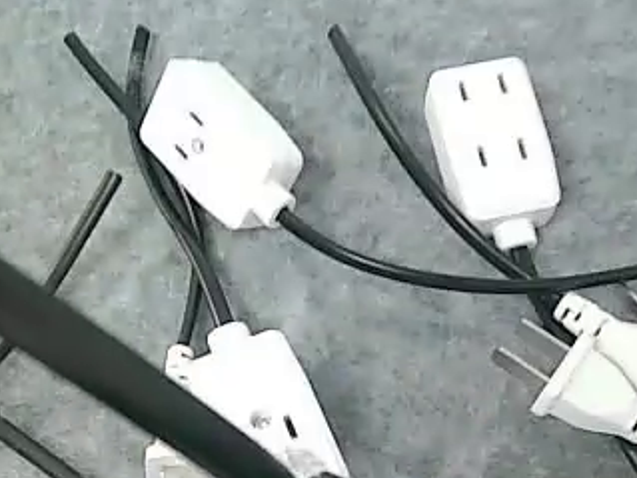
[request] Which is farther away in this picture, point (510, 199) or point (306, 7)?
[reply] point (306, 7)
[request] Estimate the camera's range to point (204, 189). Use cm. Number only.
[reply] 26.8
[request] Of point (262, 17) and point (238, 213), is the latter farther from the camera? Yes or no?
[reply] no
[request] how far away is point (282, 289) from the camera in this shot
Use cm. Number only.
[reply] 26.2
